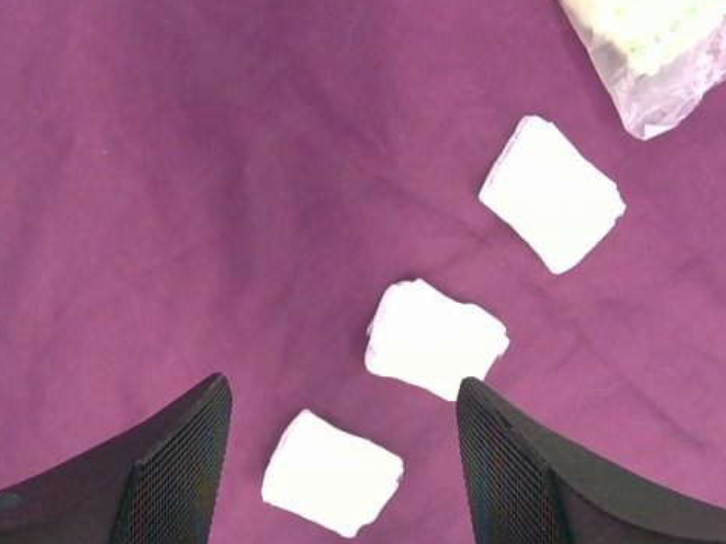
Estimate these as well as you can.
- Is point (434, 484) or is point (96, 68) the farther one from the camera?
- Point (434, 484)
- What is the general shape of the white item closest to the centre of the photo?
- It is roughly rectangular, with slightly uneven edges.
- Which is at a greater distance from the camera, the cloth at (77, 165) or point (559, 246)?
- Point (559, 246)
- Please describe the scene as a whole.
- Three flat white pieces lie in a loose diagonal row on a purple, cloth-like surface. Part of a clear plastic bag with pale contents is visible in the upper right corner. Two dark, ridged gripper fingers extend into view from the bottom corners.
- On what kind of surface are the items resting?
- They are resting on a purple surface that appears to be covered with fabric.
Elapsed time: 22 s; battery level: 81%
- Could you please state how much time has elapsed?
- 22 seconds
